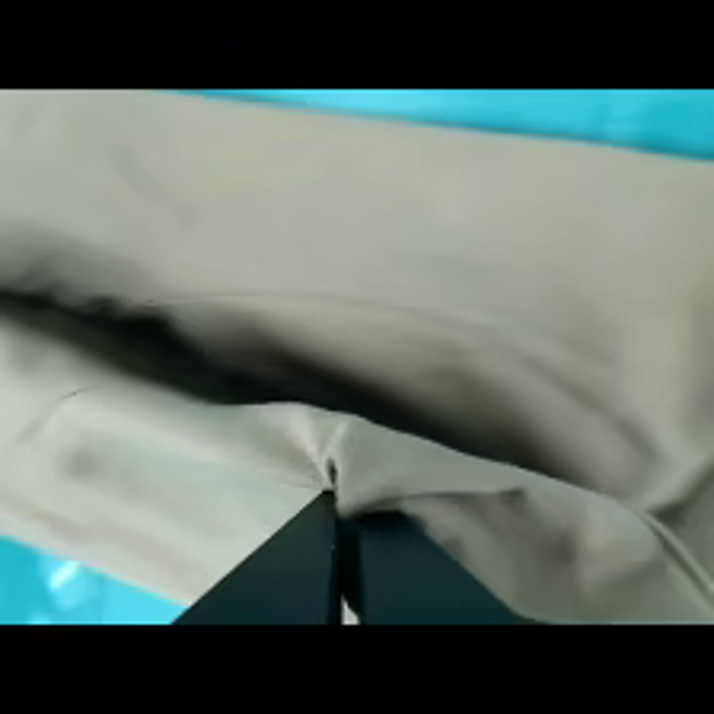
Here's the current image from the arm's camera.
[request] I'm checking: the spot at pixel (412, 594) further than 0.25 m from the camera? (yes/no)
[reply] No
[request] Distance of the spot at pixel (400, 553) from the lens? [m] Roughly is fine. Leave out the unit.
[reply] 0.13
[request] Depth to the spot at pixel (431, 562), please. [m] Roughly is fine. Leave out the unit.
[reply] 0.13
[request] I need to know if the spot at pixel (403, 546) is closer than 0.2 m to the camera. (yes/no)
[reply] Yes
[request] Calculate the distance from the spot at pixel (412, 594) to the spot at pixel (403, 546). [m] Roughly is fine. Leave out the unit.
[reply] 0.02
